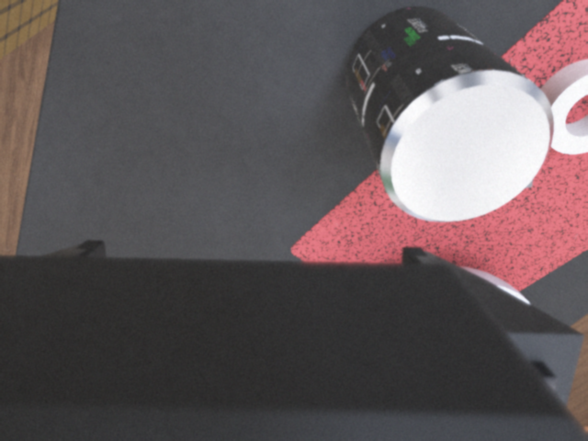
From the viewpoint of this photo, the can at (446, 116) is 17 cm away.
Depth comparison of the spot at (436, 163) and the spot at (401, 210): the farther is the spot at (401, 210).
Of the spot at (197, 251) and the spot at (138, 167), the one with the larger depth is the spot at (197, 251).
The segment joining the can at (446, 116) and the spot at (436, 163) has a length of 2 cm.
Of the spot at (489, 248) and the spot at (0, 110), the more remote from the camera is the spot at (0, 110).
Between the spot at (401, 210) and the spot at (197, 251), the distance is 17 cm.
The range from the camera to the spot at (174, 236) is 35 cm.
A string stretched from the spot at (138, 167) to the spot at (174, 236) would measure 7 cm.
